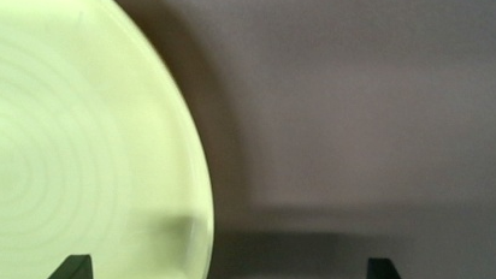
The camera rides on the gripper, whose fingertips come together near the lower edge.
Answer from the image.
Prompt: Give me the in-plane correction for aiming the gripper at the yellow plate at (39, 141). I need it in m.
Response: 0.069 m to the left / 0.045 m up.

